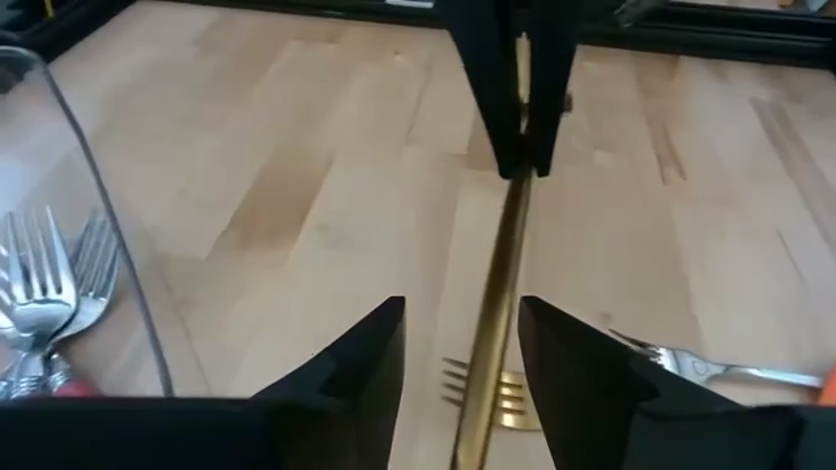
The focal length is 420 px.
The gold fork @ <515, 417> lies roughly 111 millimeters from the fingertips.
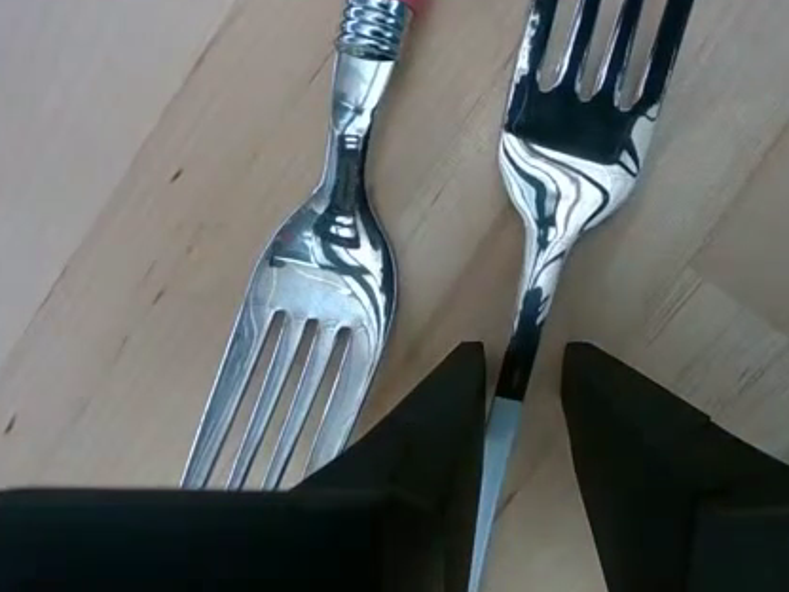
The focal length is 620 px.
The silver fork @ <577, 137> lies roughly 41 millimeters from the fingertips.
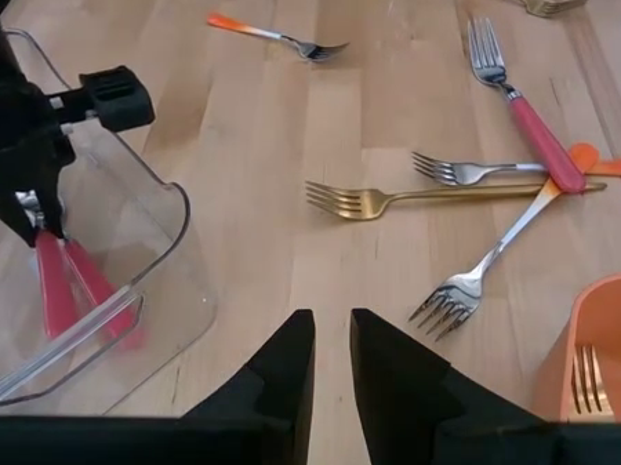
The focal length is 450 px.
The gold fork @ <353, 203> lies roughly 230 millimeters from the fingertips.
